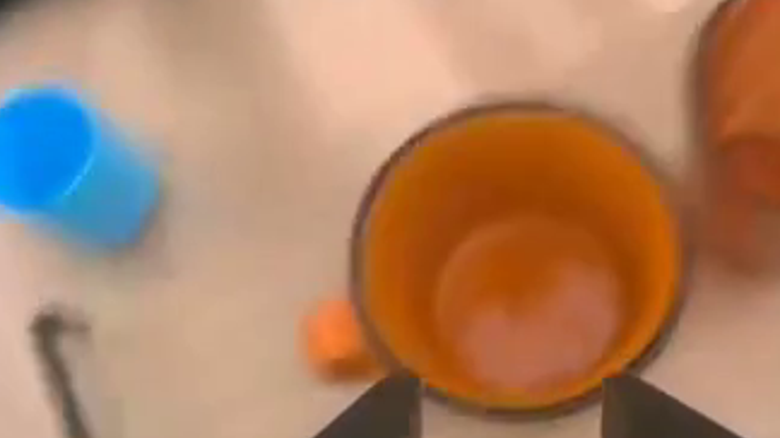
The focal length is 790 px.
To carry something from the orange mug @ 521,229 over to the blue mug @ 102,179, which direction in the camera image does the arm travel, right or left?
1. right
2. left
2

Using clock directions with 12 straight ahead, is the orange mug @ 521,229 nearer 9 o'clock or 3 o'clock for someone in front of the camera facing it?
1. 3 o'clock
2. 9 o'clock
2

